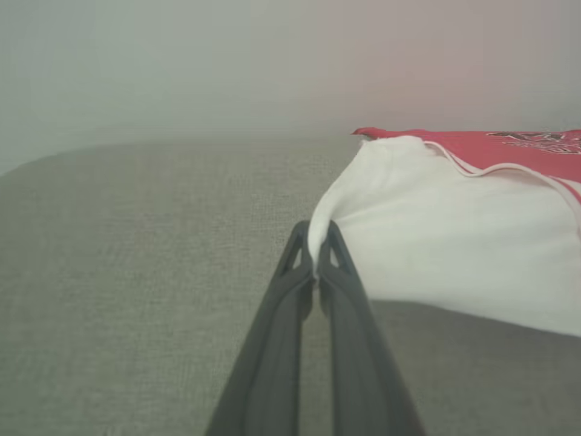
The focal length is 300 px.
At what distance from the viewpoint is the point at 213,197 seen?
269 millimetres

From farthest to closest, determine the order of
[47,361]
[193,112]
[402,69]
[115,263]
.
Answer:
[193,112] → [402,69] → [115,263] → [47,361]

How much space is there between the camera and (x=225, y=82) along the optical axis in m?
0.463

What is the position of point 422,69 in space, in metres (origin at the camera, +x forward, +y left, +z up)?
(0.419, -0.199, 0.225)

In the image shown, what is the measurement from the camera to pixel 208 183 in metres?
0.283

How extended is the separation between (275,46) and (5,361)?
429mm

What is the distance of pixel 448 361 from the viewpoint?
16.3 cm

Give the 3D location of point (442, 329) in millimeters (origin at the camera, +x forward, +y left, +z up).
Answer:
(174, -93, -69)

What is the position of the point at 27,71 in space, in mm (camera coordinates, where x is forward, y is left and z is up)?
(436, 371, 207)

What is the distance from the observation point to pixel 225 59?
43.6 cm

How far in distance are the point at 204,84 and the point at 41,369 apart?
407 millimetres

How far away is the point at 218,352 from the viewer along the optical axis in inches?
7.09

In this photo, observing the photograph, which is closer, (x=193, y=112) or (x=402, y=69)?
(x=402, y=69)

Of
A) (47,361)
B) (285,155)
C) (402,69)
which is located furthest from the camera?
(402,69)

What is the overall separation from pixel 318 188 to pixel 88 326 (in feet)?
0.628

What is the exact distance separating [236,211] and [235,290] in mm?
75

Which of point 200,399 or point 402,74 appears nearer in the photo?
point 200,399

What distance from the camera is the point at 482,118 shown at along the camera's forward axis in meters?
0.469

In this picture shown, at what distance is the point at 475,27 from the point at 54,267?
0.542 metres

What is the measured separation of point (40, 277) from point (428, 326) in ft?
0.892

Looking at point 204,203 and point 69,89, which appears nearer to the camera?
point 204,203

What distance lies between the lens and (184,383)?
17.1cm

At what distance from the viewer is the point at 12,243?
0.259 metres
